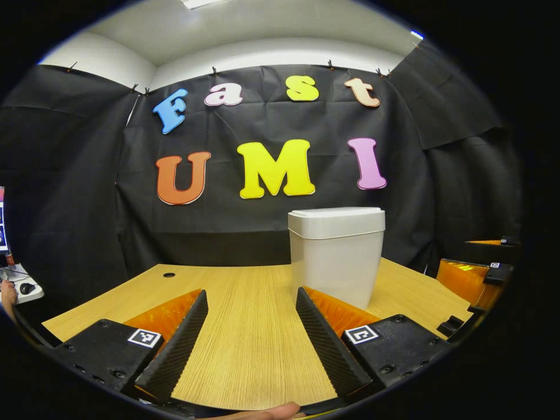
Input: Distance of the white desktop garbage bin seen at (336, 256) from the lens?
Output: approx. 0.326 metres
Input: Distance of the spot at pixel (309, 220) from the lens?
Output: approx. 0.327 metres
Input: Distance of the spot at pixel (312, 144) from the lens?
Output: approx. 0.885 metres
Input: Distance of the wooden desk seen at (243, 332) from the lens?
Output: approx. 0.308 metres
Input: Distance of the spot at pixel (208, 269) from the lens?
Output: approx. 0.706 metres
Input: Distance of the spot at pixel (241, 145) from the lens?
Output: approx. 0.834 metres
